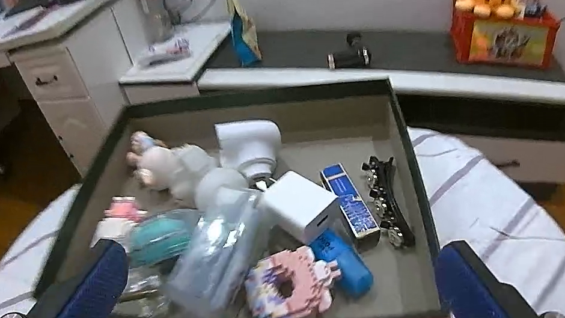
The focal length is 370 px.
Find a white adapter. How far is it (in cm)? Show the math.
Pixel: (302, 205)
Endpoints: (271, 184), (327, 226)
Apparent span = sqrt((327 - 271)^2 + (226 - 184)^2) = 70 px
Real span: about 5.3 cm
Distance from the camera = focal length * real span / apparent span = 370 * 5.3 / 70 = 28.0 cm
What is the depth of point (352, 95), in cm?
35.3
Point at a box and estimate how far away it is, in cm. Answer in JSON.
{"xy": [482, 40], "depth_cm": 95.4}
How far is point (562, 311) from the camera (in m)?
0.187
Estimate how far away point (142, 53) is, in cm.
127.6
